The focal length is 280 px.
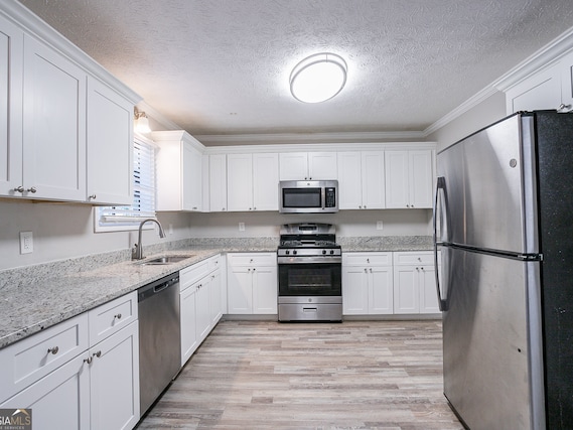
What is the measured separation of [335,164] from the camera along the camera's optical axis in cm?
374

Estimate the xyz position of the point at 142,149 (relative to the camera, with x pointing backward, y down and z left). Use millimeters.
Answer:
(-2893, -670, 1475)

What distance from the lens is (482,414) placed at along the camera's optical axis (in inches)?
57.1

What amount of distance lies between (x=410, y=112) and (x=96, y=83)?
3.05 m

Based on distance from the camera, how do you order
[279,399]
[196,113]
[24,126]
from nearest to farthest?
[24,126] < [279,399] < [196,113]

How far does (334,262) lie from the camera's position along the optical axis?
3.37 metres

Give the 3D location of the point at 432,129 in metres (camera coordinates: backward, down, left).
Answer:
(-3.78, -1.16, -1.98)

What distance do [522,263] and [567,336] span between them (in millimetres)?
358

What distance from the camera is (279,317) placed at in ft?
11.2

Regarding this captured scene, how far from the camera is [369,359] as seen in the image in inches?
98.1

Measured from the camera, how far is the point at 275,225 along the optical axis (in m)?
4.06

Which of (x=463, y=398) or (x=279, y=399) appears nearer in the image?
(x=463, y=398)

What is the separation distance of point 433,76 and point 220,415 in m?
3.06

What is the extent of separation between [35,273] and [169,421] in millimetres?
1201

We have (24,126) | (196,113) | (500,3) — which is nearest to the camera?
(24,126)

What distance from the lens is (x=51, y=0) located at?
1.52m

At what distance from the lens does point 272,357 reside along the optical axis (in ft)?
8.35

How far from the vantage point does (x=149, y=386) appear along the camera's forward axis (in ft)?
5.79

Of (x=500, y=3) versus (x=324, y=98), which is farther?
(x=324, y=98)

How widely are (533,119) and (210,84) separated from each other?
7.46 feet

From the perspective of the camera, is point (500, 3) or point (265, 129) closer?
point (500, 3)

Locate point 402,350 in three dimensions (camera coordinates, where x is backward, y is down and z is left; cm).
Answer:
(-264, 129, -110)

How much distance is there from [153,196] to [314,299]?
2.20m
